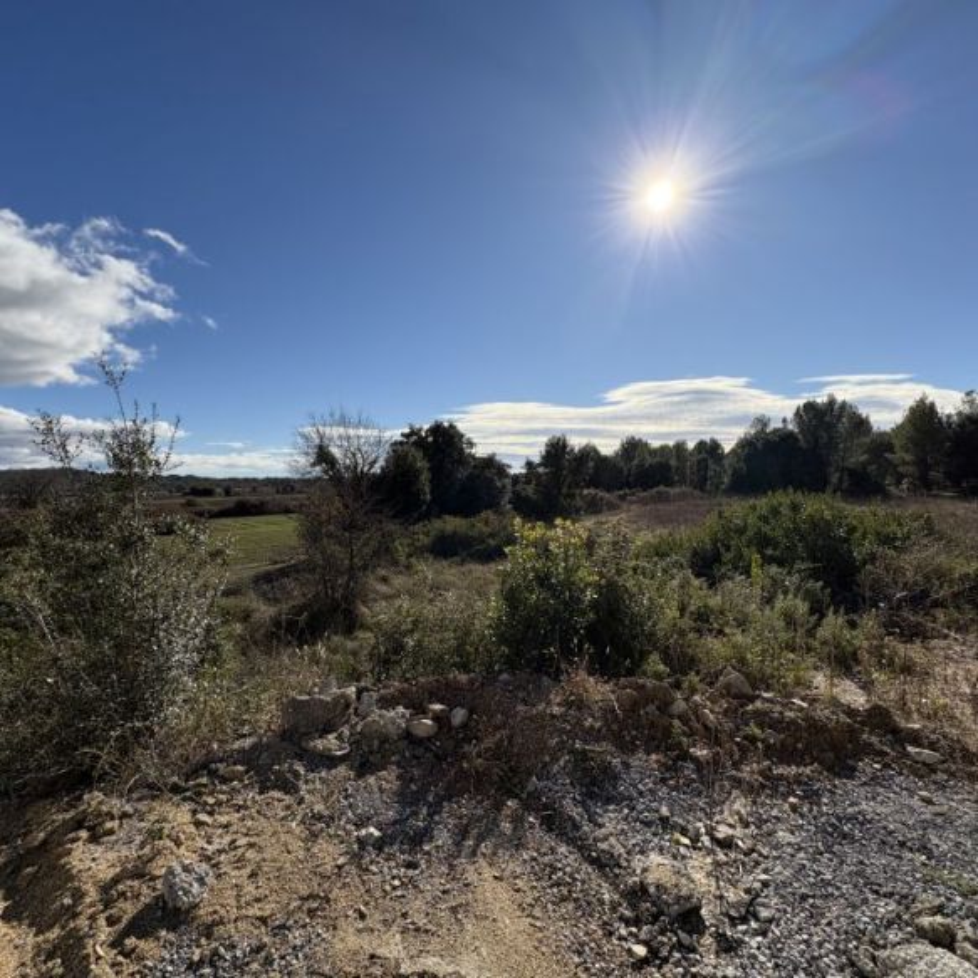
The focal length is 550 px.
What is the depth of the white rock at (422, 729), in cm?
310.9
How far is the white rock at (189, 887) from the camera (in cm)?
205.7
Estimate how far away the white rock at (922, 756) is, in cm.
306.4
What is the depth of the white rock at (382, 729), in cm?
305.7
